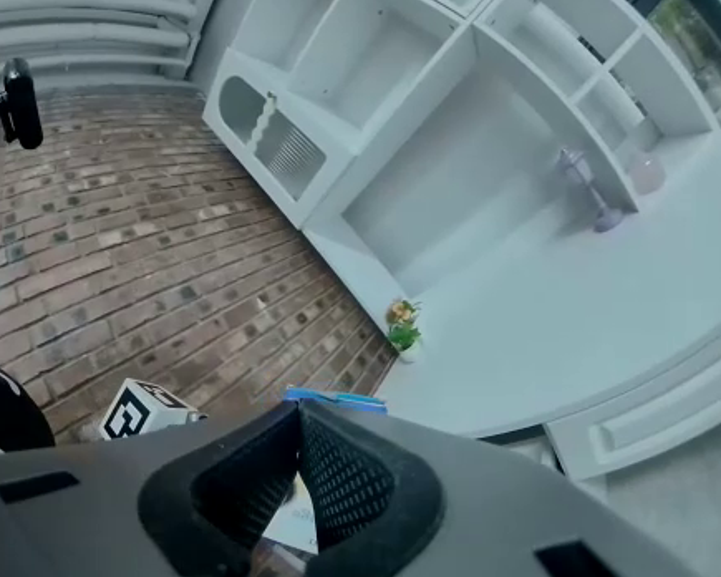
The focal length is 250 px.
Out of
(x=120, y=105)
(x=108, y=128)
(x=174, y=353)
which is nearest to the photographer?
(x=174, y=353)

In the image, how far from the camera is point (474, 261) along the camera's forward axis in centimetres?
87.7

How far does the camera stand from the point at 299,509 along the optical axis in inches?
15.83

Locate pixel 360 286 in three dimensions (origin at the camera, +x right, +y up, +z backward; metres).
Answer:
(0.001, 0.008, -0.805)

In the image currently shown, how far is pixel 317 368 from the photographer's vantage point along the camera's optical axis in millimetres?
711

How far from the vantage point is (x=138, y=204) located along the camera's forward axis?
535mm

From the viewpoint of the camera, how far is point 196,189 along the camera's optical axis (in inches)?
28.16

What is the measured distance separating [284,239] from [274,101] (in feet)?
1.551

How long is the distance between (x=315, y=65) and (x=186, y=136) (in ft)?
2.176

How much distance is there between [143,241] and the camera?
507mm

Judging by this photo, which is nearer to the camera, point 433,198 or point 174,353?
point 174,353

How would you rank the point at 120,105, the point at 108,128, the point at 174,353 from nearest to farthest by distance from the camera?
the point at 174,353, the point at 108,128, the point at 120,105

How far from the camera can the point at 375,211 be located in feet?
3.103

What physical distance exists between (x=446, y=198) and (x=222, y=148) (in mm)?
966

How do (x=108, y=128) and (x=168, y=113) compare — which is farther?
(x=168, y=113)

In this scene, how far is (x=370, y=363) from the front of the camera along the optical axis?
86.7cm

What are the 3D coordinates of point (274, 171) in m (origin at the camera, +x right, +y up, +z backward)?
(-0.266, 0.381, -0.726)

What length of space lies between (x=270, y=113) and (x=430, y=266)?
755 millimetres

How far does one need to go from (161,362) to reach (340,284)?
673 mm

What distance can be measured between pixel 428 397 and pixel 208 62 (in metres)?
1.904

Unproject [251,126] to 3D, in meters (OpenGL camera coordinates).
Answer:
(-0.342, 0.546, -0.687)

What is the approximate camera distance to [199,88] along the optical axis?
42.05 inches

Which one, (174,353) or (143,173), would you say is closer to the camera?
(174,353)
